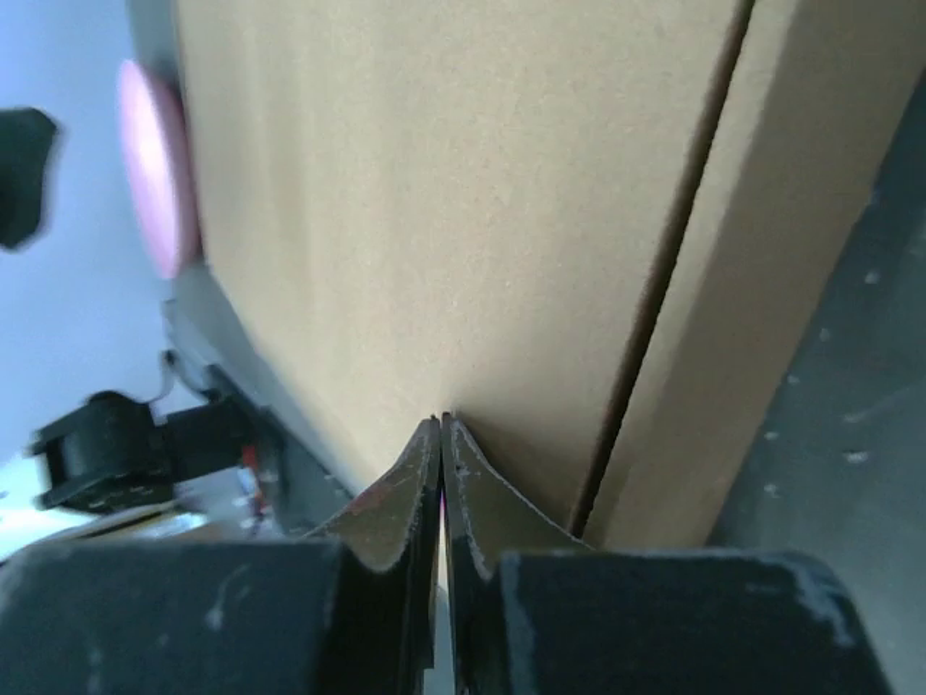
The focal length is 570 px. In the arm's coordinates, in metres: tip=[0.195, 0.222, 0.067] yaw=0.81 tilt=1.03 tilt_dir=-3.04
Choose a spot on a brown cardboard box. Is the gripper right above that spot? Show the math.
Brown cardboard box: at (452, 191)
Going straight down, the gripper lands at: (463, 424)
Offset right in the image ~ -0.001 m
Offset up in the image ~ 0.059 m
Image right, in the arm's axes = (cos(yaw), sin(yaw)) = (cos(0.81), sin(0.81)) = (0.689, 0.724)
Image up, in the arm's axes = (-sin(yaw), cos(yaw)) = (-0.724, 0.689)
Move = offset right * image right + offset up * image up = -0.001 * (0.689, 0.724) + 0.059 * (-0.724, 0.689) = (-0.043, 0.040) m
Target = tip + move = (0.195, 0.222) + (-0.043, 0.040) = (0.152, 0.262) m
Distance to move = sqrt((-0.043)**2 + 0.040**2) = 0.059 m
Lined up (within 0.02 m)? 0.059 >= 0.02, so no
